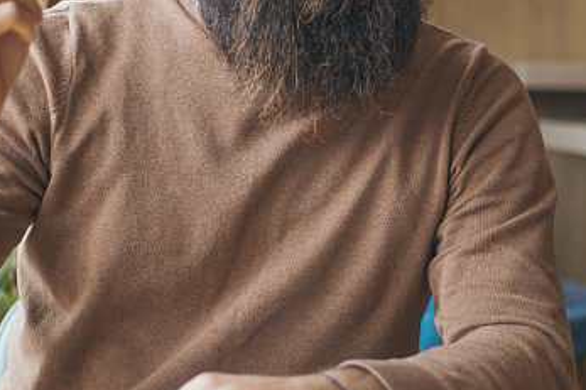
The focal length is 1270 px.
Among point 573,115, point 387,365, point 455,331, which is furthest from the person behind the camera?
point 573,115

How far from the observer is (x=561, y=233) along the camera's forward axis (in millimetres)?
3164

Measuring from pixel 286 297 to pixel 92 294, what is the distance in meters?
0.19

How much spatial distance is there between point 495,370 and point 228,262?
0.34 m

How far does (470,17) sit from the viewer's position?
330cm

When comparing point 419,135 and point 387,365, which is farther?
point 419,135

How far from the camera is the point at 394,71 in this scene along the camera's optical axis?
1.38 meters

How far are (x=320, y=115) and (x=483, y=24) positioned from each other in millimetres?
2055

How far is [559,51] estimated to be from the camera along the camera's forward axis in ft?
10.9

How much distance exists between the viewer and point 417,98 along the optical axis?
4.47ft

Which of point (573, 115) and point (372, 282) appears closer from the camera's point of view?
point (372, 282)

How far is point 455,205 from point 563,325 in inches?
7.3

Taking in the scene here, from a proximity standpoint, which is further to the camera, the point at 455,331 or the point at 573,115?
the point at 573,115

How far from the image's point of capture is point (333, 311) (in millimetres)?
1257

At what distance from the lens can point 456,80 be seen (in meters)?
1.37

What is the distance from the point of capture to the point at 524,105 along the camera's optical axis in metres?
1.36

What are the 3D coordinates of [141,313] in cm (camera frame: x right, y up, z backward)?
(-15, -12, -126)

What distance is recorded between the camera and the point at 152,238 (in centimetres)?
127

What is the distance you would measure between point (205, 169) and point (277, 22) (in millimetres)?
203

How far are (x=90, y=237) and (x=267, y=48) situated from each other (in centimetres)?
27

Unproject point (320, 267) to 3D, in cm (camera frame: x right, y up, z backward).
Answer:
(3, -7, -127)

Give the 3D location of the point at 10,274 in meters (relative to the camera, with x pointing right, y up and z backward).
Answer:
(-0.51, -0.14, -2.31)

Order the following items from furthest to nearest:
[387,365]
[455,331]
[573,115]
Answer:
1. [573,115]
2. [455,331]
3. [387,365]
